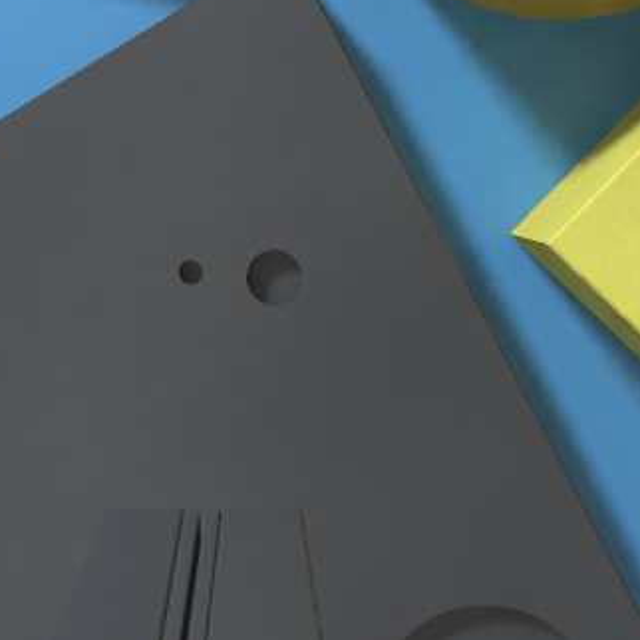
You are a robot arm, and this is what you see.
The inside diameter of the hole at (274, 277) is 1.1 centimeters.
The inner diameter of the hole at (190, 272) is 0.5 centimeters.
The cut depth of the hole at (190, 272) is 0.4 centimeters.
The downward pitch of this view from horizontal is 82 degrees.
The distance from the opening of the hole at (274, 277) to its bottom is 0.4 centimeters.
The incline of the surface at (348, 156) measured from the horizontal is 0 degrees.
